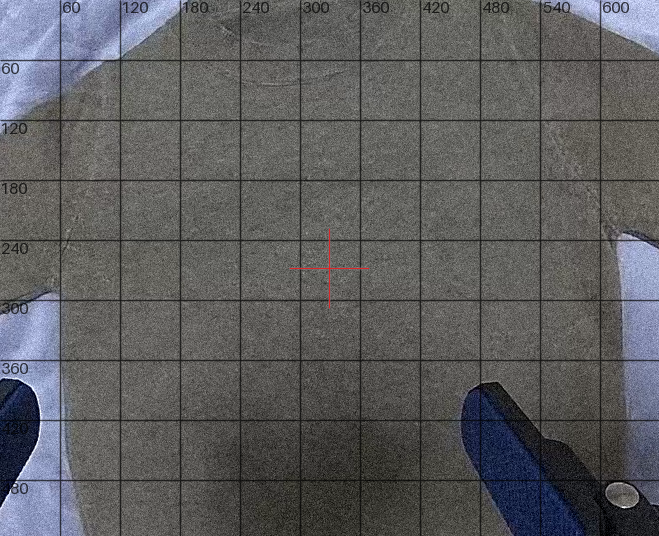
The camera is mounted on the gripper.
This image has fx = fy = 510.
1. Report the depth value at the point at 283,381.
12.9 inches
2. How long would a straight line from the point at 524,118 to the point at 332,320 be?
7.7 inches
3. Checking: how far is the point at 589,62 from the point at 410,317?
9.2 inches
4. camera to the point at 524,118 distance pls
13.1 inches
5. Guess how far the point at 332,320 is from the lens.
13.0 inches
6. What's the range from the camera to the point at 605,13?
12.9 inches
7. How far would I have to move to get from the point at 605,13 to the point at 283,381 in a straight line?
14.7 inches
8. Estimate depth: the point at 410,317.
12.9 inches
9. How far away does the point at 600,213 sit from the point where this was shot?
12.7 inches
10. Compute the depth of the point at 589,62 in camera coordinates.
12.8 inches
